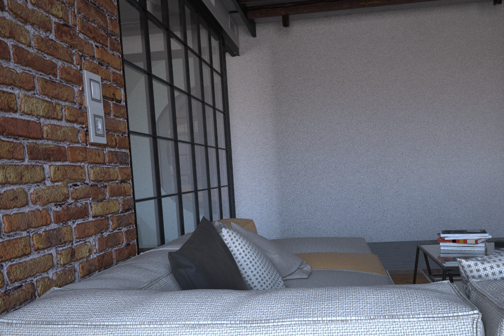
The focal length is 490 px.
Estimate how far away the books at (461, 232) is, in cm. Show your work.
Opposite edges: (439, 233), (488, 233)
True size ≈ 29.6 cm
Size in pixels = 488 − 439 = 49 px
Distance = focal length × true size ÷ size in pixels = 490 × 29.6 ÷ 49 = 296.0 cm
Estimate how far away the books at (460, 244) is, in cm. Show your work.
Opposite edges: (439, 243), (484, 244)
True size ≈ 27.2 cm
Size in pixels = √((484 − 439)² + (244 − 243)²) = 45 px
Distance = focal length × true size ÷ size in pixels = 490 × 27.2 ÷ 45 = 296.2 cm
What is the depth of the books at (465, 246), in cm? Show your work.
Opposite edges: (440, 246), (485, 246)
True size ≈ 27.5 cm
Size in pixels = 485 − 440 = 45 px
Distance = focal length × true size ÷ size in pixels = 490 × 27.5 ÷ 45 = 299.4 cm
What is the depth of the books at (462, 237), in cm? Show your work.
Opposite edges: (440, 237), (491, 236)
True size ≈ 30.8 cm
Size in pixels = √((491 − 440)² + (237 − 236)²) = 51 px
Distance = focal length × true size ÷ size in pixels = 490 × 30.8 ÷ 51 = 295.9 cm
